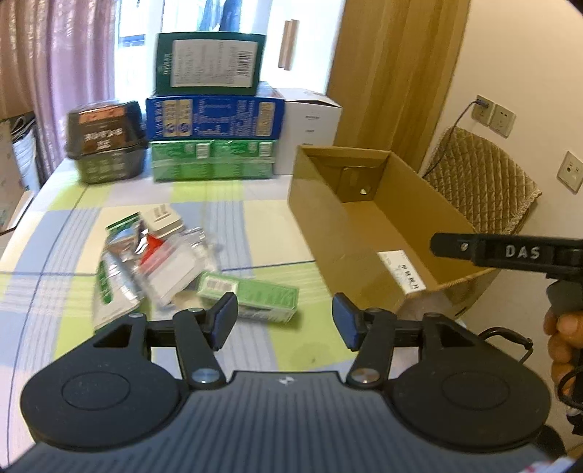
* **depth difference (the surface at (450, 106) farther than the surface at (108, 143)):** 35.9 cm
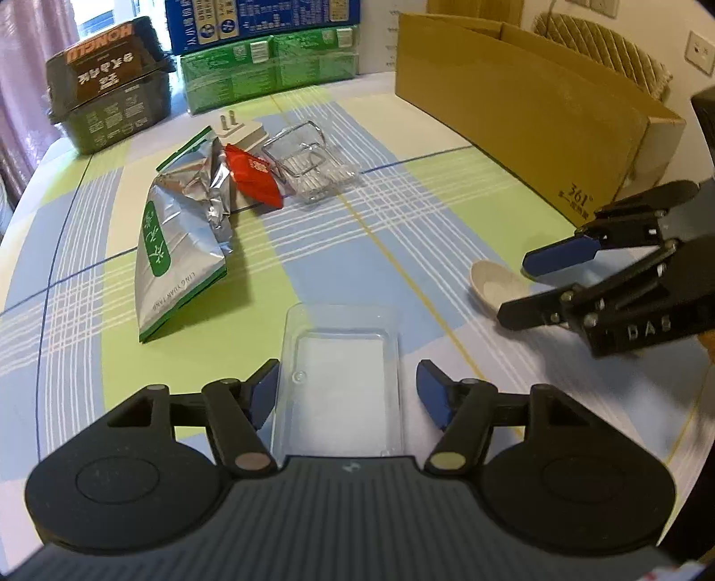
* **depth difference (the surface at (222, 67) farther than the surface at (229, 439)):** 28.8 cm
